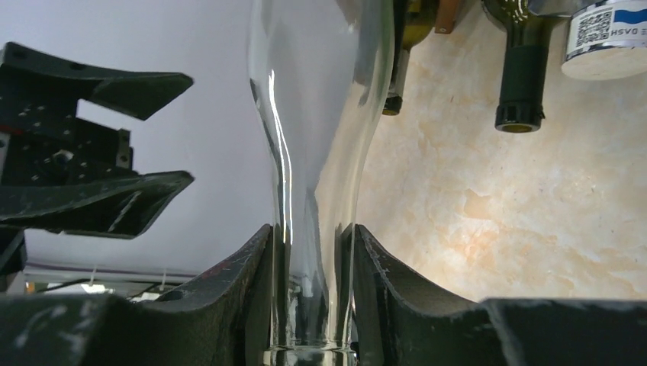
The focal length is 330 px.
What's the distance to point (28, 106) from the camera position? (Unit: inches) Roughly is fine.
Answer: 9 inches
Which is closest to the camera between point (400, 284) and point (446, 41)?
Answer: point (400, 284)
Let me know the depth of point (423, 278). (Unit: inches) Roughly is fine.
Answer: 3 inches
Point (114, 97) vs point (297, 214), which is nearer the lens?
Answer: point (297, 214)
